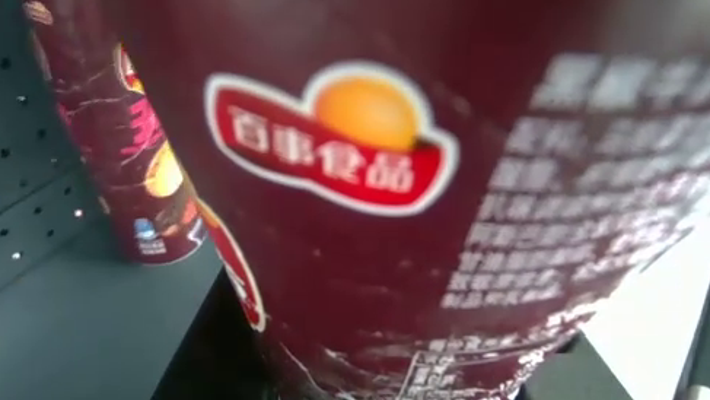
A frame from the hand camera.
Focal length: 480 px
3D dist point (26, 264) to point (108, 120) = 14.1 cm
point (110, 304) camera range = 30.4 cm
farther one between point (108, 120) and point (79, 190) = point (79, 190)
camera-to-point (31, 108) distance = 28.0 cm
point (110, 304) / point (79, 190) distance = 8.7 cm
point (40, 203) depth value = 30.6 cm
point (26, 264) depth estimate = 31.0 cm
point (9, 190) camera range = 28.5 cm
